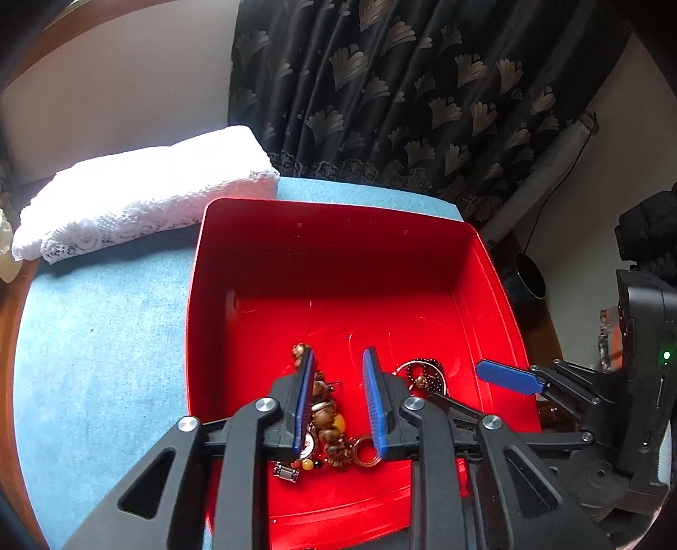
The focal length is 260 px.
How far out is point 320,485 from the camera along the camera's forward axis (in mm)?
151

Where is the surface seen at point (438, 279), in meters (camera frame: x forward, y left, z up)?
(0.278, -0.113, 0.009)

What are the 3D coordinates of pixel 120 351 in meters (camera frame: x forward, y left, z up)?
(0.150, 0.176, -0.052)

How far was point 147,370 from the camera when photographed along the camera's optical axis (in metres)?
0.152

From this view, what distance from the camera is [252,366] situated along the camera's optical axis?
0.600 feet

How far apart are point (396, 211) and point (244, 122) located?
0.726 meters

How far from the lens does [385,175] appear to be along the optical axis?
0.939 meters

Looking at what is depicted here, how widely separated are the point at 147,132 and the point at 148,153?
2.296 feet

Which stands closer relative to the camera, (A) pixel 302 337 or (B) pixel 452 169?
(A) pixel 302 337

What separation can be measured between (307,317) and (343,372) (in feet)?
0.180

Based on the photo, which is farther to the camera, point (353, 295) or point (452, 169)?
point (452, 169)

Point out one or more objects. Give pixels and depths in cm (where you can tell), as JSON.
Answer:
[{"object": "red tray", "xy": [321, 220], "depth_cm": 20.7}, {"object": "bead bracelet", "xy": [325, 417]}]

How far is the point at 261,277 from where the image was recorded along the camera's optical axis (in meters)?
0.220

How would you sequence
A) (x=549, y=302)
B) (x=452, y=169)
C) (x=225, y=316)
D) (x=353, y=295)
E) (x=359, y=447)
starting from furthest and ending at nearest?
(x=549, y=302) > (x=452, y=169) > (x=353, y=295) > (x=225, y=316) > (x=359, y=447)

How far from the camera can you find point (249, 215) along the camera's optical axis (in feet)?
0.603

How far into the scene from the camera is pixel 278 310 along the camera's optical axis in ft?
0.693

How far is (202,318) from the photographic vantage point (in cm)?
15.2

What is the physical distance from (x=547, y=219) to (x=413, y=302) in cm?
112.2
